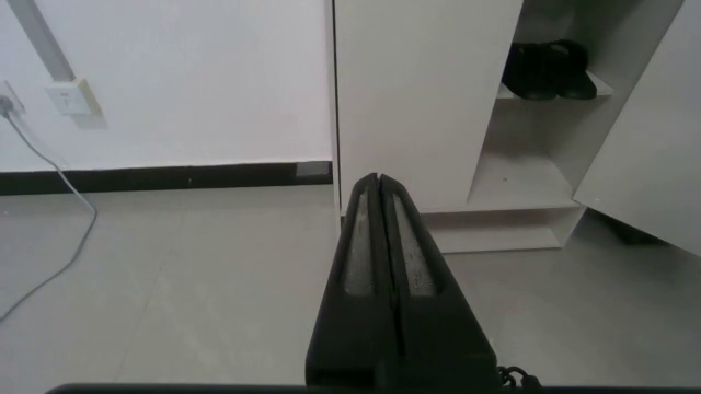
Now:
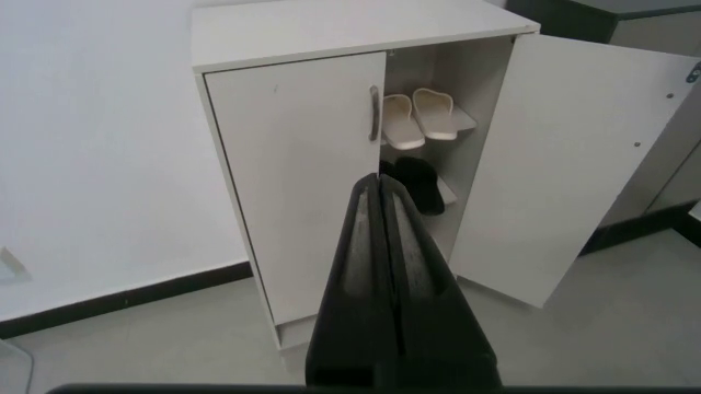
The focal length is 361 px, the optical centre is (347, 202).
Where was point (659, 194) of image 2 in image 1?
out of view
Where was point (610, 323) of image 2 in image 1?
out of view
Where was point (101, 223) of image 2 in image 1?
[179, 69]
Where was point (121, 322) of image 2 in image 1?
[181, 200]
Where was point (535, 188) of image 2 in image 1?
out of view
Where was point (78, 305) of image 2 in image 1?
[144, 172]
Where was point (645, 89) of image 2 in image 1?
out of view
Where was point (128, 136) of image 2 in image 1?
out of view
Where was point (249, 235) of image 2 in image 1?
[341, 38]
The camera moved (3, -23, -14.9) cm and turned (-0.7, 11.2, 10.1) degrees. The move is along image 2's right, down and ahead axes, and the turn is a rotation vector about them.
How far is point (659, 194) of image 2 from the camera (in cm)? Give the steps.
Same point in image 1: out of view, so can't triangulate
Estimated depth ≈ 98.2 cm
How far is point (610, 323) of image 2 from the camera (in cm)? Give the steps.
Same point in image 1: out of view, so can't triangulate
Estimated depth ≈ 89.9 cm
